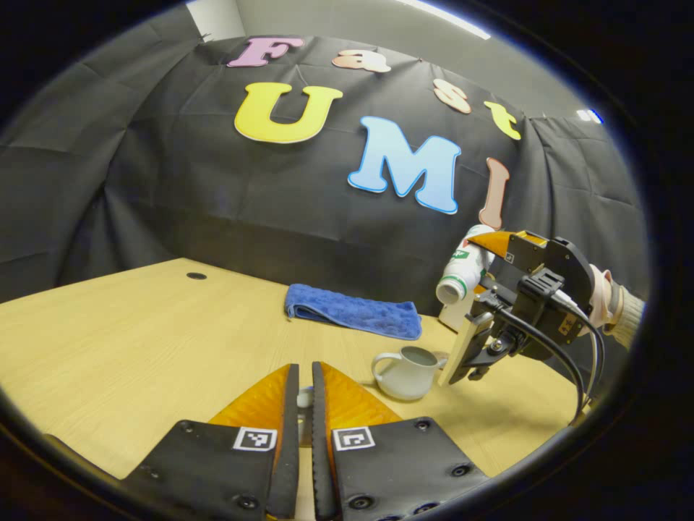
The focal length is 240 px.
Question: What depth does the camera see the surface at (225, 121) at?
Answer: roughly 55.5 centimeters

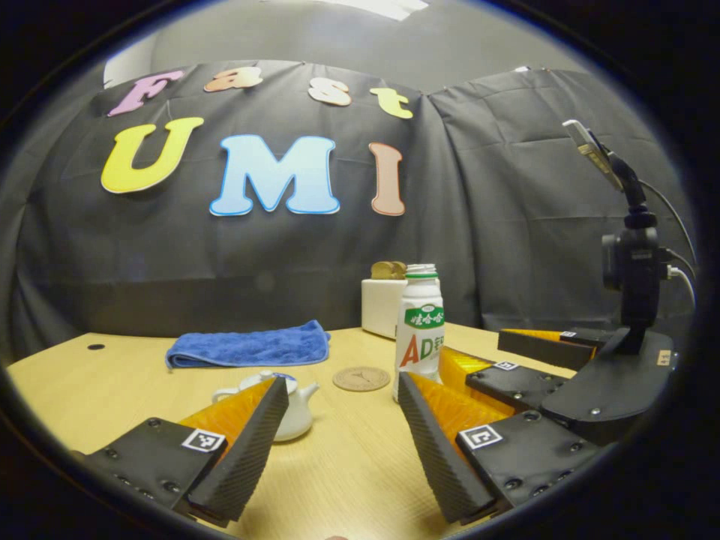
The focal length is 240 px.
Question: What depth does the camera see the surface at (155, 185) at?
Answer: roughly 41.9 centimeters

